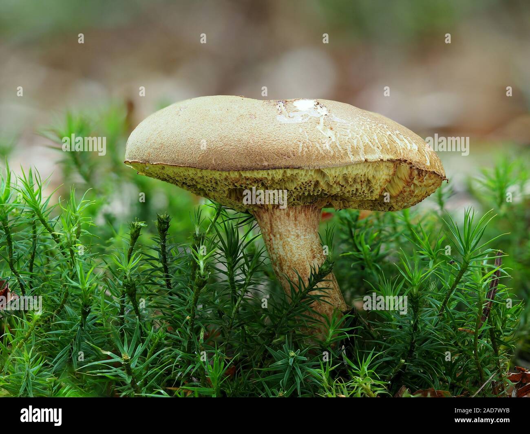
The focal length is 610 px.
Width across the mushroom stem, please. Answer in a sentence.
The span of the mushroom stem from edge to edge is 1.4 cm.
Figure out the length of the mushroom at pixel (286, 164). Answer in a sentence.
The longest visible dimension of the mushroom at pixel (286, 164) is 7.1 cm.
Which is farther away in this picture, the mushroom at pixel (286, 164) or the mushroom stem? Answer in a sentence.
In terms of distance to the camera, between the mushroom at pixel (286, 164) and the mushroom stem the larger belongs to the mushroom stem.
